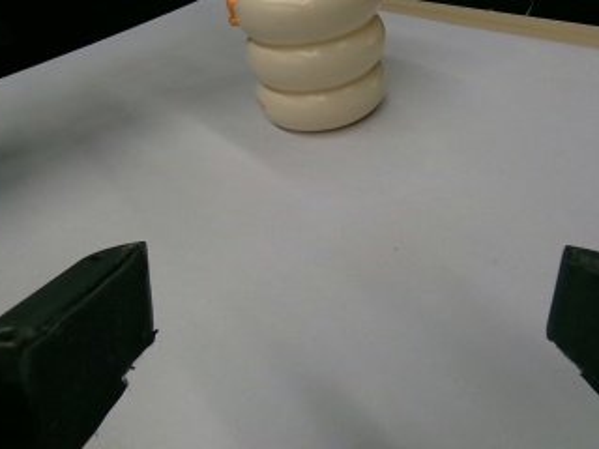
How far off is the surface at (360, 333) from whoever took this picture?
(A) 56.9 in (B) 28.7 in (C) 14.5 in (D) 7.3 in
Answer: (D) 7.3 in
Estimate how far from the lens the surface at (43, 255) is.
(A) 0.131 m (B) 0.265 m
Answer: (B) 0.265 m
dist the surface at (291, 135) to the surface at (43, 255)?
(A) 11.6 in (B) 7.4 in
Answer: (B) 7.4 in
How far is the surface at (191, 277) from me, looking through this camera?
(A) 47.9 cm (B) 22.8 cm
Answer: (B) 22.8 cm
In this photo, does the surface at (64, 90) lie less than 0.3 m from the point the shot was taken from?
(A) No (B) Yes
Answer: (A) No
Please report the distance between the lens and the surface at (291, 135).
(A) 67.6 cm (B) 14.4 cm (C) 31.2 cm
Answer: (C) 31.2 cm
